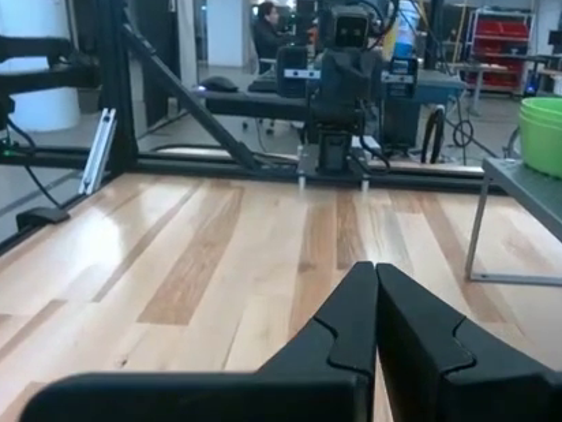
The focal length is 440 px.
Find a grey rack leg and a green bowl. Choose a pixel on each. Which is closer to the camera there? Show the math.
Grey rack leg: pixel (555, 282), depth ≈ 49.3 cm
Green bowl: pixel (555, 146), depth ≈ 38.5 cm
Comparison: 38.5 < 49.3
Closer to the camera: green bowl
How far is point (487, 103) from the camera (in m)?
3.850
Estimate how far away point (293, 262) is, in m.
0.500
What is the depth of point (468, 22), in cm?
369.0
